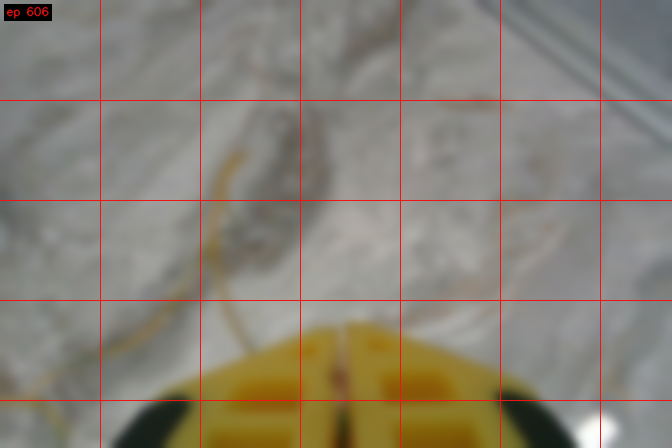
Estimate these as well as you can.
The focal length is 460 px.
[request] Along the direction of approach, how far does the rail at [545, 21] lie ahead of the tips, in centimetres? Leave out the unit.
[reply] 26.1
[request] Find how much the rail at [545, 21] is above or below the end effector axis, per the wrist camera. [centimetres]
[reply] up 3.3
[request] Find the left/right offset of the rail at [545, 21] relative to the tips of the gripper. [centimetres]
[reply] right 14.6
